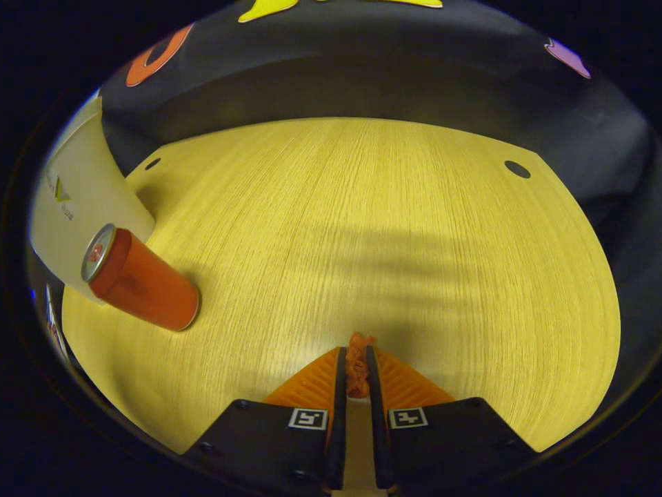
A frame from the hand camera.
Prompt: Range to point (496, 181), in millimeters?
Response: I'd estimate 237 mm.

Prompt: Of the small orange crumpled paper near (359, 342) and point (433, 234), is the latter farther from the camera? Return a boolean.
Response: True

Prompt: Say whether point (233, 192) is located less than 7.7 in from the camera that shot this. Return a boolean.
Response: False

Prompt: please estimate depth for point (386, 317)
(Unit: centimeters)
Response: That's 15.8 cm.

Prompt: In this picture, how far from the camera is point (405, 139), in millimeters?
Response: 301 mm, roughly.

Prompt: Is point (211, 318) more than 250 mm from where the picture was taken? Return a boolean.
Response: False

